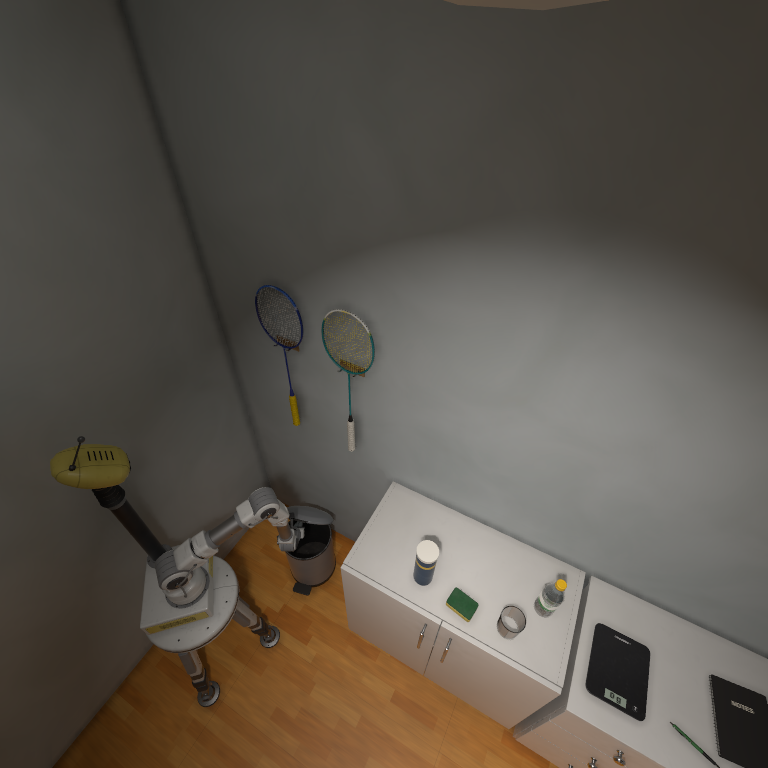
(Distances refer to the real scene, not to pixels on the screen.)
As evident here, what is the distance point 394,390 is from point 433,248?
54.7 centimetres

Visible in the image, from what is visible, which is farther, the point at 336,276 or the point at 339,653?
the point at 339,653

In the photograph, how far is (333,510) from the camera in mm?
2334

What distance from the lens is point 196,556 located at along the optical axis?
4.548ft

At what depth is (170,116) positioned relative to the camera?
1.192 metres

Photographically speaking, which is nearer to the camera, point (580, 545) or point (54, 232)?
point (54, 232)

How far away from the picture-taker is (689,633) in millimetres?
1423

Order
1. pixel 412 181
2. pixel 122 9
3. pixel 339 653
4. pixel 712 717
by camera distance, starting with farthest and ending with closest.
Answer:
1. pixel 339 653
2. pixel 712 717
3. pixel 122 9
4. pixel 412 181

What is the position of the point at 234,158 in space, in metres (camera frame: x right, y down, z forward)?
(-0.413, -0.622, 1.174)

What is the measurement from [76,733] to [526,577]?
200.4 centimetres

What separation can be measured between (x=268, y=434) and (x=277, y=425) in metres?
0.141

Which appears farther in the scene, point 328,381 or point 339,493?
point 339,493

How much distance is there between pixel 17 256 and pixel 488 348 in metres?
1.204

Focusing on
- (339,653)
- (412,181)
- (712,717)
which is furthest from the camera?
(339,653)

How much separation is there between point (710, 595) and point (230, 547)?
85.92 inches

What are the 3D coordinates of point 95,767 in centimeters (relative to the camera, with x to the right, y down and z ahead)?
(-118.9, 158.0, 175.3)

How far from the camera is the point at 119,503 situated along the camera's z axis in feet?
4.265

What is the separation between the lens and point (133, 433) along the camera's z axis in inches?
60.30

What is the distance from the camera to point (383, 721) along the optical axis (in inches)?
73.85

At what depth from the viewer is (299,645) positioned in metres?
2.081

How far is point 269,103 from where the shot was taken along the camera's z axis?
1.021 m

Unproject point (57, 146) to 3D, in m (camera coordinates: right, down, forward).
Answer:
(-0.794, -0.578, 1.035)

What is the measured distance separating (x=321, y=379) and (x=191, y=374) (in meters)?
0.526
